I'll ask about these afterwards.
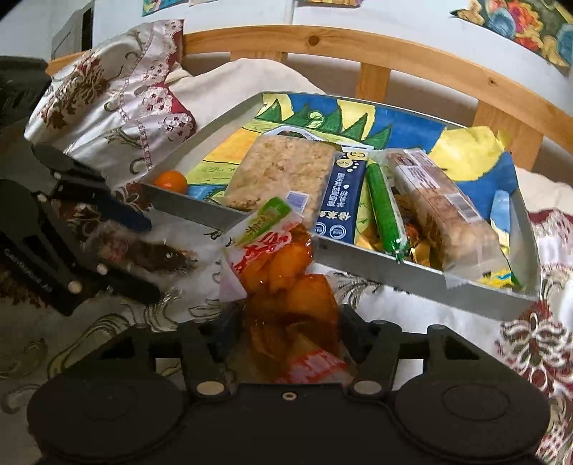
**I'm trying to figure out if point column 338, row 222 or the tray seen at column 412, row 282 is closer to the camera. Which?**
The tray seen at column 412, row 282

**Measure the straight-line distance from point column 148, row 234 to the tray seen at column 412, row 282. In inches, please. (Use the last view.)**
About 8.4 inches

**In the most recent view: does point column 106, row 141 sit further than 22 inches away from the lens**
No

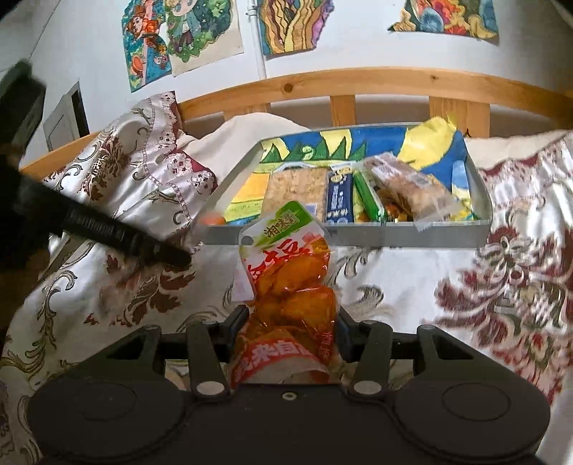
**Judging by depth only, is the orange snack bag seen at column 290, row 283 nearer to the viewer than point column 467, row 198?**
Yes

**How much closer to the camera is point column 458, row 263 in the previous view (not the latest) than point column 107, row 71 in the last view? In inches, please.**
22.5 inches

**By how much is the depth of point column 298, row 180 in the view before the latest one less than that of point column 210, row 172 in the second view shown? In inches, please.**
9.3 inches

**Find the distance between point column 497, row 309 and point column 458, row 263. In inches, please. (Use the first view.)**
About 2.0 inches

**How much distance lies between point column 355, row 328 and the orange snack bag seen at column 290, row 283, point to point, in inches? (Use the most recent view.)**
About 1.7 inches

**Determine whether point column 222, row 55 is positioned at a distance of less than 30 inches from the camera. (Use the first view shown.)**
Yes

